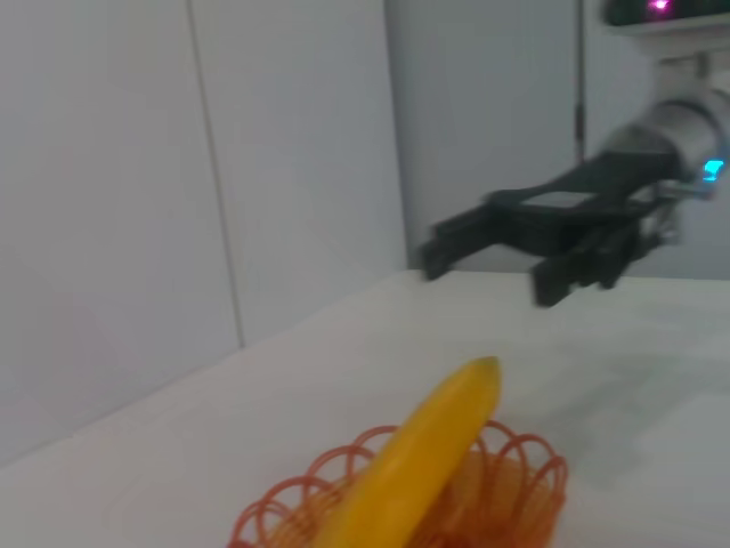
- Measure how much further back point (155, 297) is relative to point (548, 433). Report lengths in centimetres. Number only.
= 13.9
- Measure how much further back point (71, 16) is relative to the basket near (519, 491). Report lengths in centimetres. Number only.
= 15.6
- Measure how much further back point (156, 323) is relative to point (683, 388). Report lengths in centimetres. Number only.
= 9.2
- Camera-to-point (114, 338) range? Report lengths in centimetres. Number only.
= 56.9
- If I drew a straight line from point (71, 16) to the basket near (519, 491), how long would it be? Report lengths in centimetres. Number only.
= 45.5
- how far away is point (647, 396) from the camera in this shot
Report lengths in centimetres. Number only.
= 50.7
